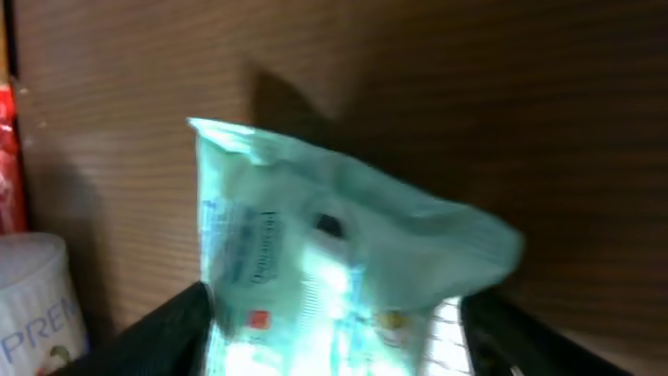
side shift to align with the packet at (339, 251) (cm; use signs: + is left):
-0.2
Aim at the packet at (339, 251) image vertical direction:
up
